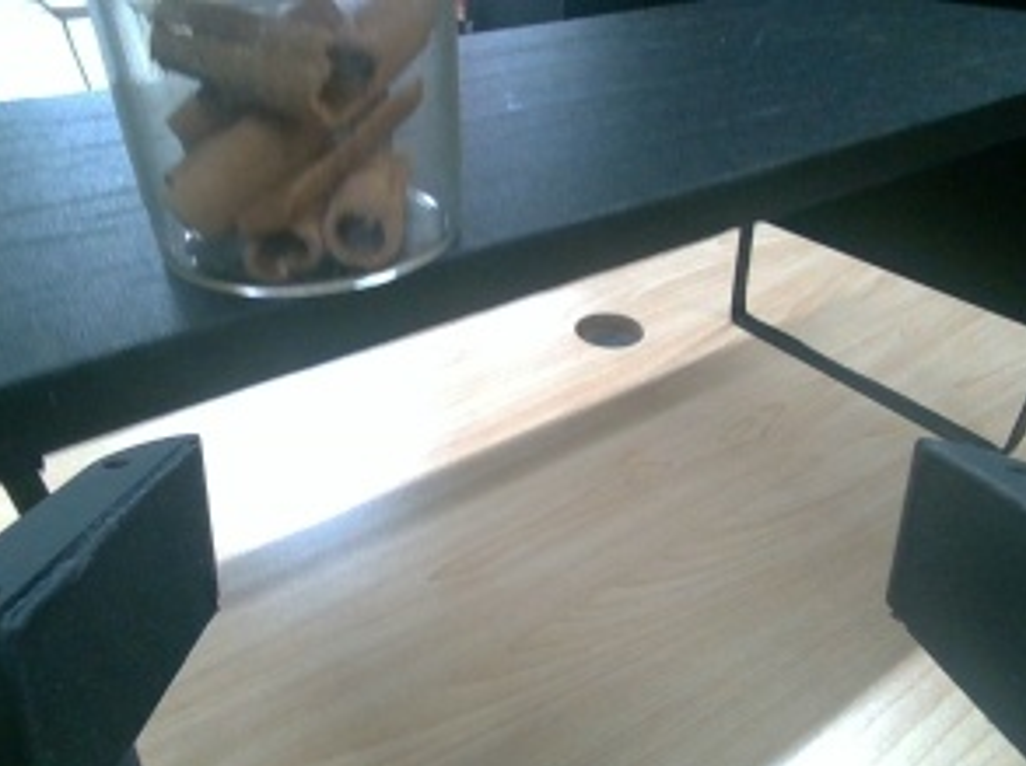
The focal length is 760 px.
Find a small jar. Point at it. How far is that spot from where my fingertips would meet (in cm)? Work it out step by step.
Where the fingertips would meet: pixel (551, 470), depth ≈ 11.4 cm
Small jar: pixel (288, 113), depth ≈ 12.5 cm
Ahead = object depth − fingertip depth = 12.5 − 11.4 = 1.1 cm
Right of the fingertips ≈ -4.2 cm
Down from the fingertips ≈ -5.8 cm
Distance = √(ahead² + right² + down²) = √(1.1² + (-4.2)² + (-5.8)²) = 7.2 cm
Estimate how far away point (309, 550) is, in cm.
38.2
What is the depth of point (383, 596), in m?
0.36
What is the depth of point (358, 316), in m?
0.15
